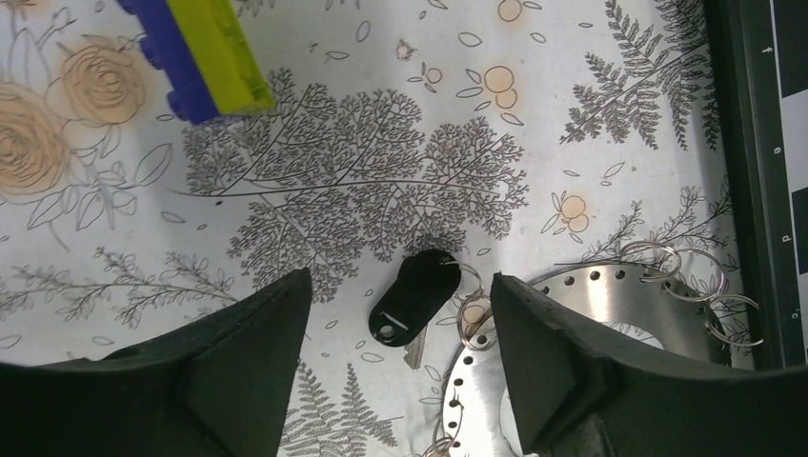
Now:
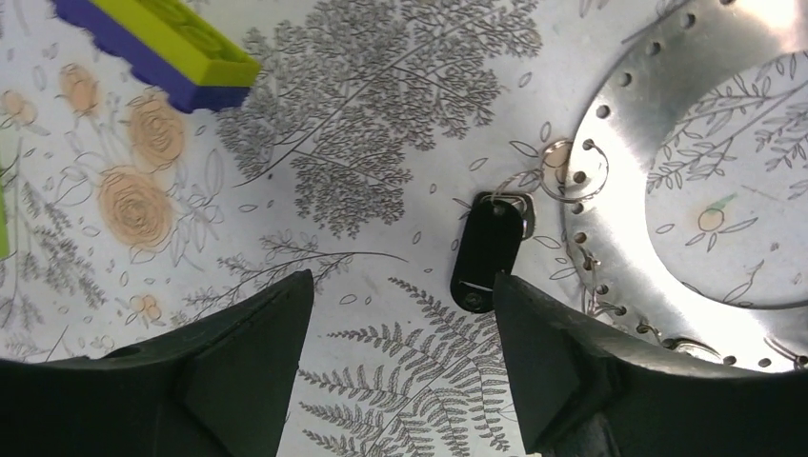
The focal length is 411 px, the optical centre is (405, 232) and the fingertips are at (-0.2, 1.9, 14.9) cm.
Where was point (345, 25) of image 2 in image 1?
[375, 125]
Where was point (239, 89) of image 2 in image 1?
[242, 116]
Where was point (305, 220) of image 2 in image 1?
[231, 260]
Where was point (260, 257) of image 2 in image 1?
[156, 270]
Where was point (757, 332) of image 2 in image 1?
out of view
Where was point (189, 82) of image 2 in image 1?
[211, 105]
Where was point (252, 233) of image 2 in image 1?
[162, 243]
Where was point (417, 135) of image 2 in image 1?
[381, 246]
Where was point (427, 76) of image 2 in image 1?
[416, 206]
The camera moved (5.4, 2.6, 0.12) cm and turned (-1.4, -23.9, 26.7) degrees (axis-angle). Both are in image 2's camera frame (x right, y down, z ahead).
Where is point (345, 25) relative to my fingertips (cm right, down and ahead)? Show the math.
Match in image 1: (375, 125)
Lens distortion: small
Corrected for the turn = (375, 125) rotated by (1.4, 23.9, -26.7) degrees = (495, 96)
Disparity in x = 495 - 345 = 150 px
Pixels from centre = 495 - 405 = 90 px
Depth = (focal length · move right - pixels from centre · move ahead) / disparity = (411 · 5.4 - 90 · 0.12) / 150 = (2219.4 - 10.8) / 150 = 2208.6 / 150 = 14.7 cm
Right of the camera = (x - centre x) · depth / focal length = (345 - 405) · 14.7 / 411 = -2.1 cm
Down from the camera = (y - centre y) · depth / focal length = (25 - 232) · 14.7 / 411 = -7.4 cm
Offset = (right, down, depth) - fingertips = (-2.1, -7.4, 14.7) - (-0.2, 1.9, 14.9) = (-1.9, -9.3, -0.2) cm
If I closed now, would that point be between the fingertips? no
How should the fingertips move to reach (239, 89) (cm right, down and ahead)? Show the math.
Match in image 1: (242, 116)
Lens distortion: small
Corrected for the turn = (242, 116) rotated by (1.4, 23.9, -26.7) degrees = (382, 157)
Disparity in x = 382 - 239 = 143 px
Pixels from centre = 382 - 405 = -23 px
Depth = (focal length · move right - pixels from centre · move ahead) / disparity = (411 · 5.4 - (-23) · 0.12) / 143 = (2219.4 - (-2.76)) / 143 = 2222.16 / 143 = 15.5 cm
Right of the camera = (x - centre x) · depth / focal length = (239 - 405) · 15.5 / 411 = -6.3 cm
Down from the camera = (y - centre y) · depth / focal length = (89 - 232) · 15.5 / 411 = -5.4 cm
Offset = (right, down, depth) - fingertips = (-6.3, -5.4, 15.5) - (-0.2, 1.9, 14.9) = (-6.1, -7.3, 0.6) cm
If I closed now, would that point be between the fingertips? no
